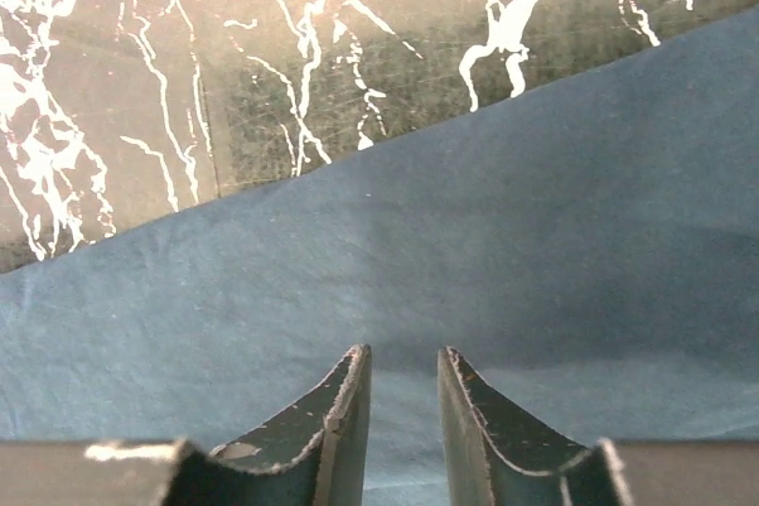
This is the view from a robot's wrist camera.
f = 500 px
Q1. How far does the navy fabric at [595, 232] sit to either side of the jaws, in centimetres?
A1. About 6.5 centimetres right.

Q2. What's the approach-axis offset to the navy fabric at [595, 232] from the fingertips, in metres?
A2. Around 0.042 metres to go.

